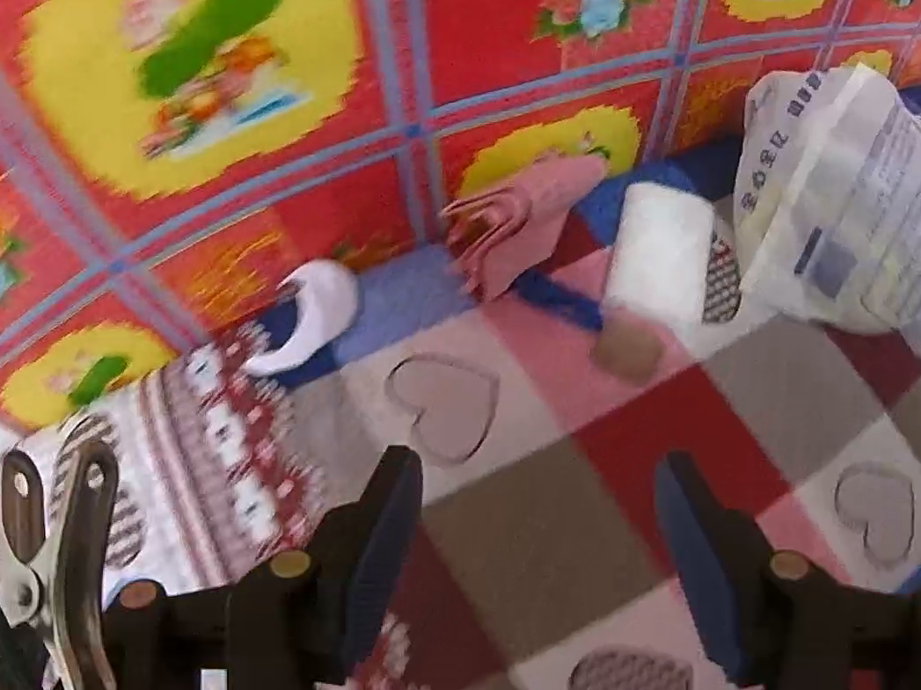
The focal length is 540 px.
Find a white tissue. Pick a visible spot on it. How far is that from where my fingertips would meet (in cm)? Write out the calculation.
Where the fingertips would meet: pixel (533, 461), depth ≈ 13.1 cm
White tissue: pixel (656, 278), depth ≈ 26.2 cm
Ahead = object depth − fingertip depth = 26.2 − 13.1 = 13.1 cm
Right of the fingertips ≈ 6.0 cm
Down from the fingertips ≈ -5.6 cm
Distance = √(ahead² + right² + down²) = √(13.1² + 6.0² + (-5.6)²) = 15.5 cm
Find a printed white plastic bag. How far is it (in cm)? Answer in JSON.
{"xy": [847, 214], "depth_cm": 23.7}
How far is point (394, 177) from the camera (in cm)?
23.9
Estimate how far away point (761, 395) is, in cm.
24.5
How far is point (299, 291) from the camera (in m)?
0.260
